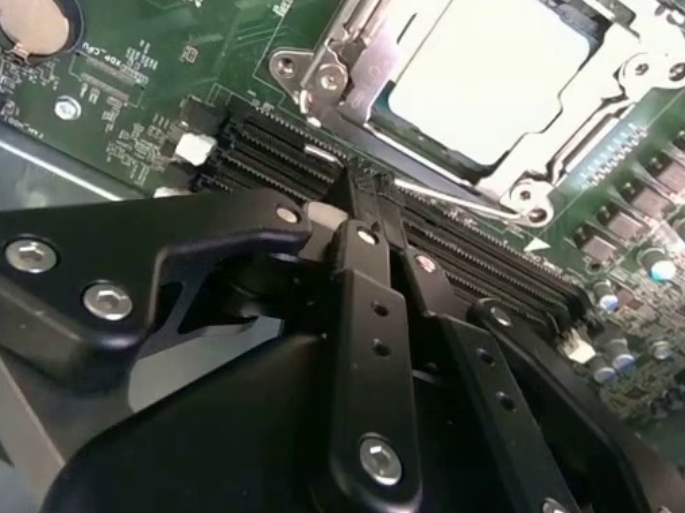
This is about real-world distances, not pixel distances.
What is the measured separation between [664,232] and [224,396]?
0.542ft

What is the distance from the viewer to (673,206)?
0.173 m

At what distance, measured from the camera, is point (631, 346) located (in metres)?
0.212

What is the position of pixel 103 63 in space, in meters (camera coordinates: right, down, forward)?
(-0.070, -0.056, 0.151)

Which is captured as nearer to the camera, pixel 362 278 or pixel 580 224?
pixel 362 278

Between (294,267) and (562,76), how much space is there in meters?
0.092

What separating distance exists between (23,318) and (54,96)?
0.392 feet

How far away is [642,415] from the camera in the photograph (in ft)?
0.771

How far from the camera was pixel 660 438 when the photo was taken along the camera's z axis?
231 mm

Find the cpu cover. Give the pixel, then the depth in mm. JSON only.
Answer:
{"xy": [360, 35], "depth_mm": 139}

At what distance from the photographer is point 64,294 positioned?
67mm

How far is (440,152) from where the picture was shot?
159 mm

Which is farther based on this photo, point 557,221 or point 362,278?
point 557,221

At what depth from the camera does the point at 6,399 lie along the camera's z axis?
0.066 meters

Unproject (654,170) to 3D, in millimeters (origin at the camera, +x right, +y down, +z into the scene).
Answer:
(94, -26, 161)

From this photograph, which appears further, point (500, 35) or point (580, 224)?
point (580, 224)

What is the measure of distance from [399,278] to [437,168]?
0.172 feet

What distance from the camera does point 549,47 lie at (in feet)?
0.450

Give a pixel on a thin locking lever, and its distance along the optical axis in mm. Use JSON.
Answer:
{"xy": [461, 202], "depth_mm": 173}
